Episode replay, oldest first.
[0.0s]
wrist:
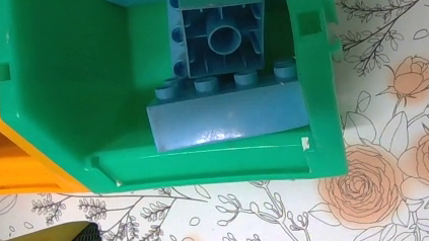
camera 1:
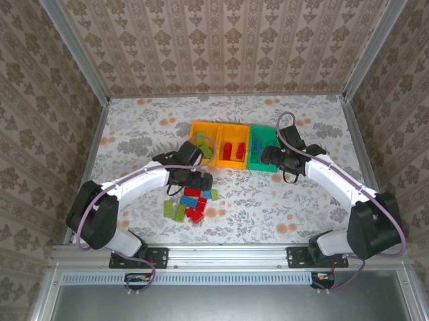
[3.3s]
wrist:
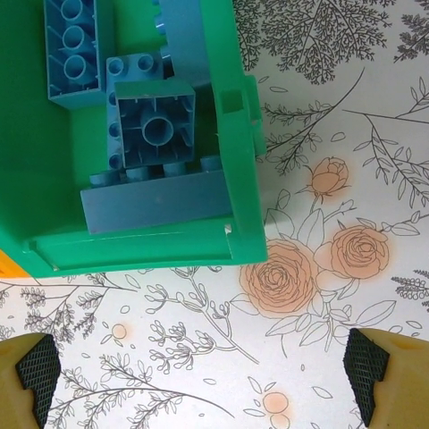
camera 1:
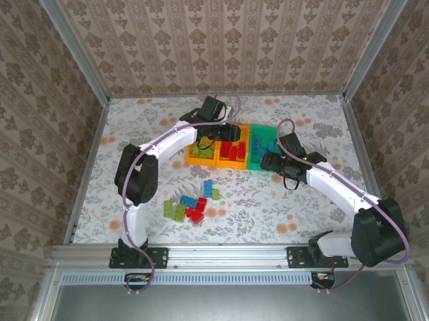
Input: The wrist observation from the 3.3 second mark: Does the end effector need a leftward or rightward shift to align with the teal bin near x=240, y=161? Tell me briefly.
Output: From what I can see, right.
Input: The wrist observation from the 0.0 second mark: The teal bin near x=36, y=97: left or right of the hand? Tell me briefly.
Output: Easy: left.
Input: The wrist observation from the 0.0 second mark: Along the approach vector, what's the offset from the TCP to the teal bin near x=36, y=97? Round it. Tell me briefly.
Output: The teal bin near x=36, y=97: 6 centimetres.
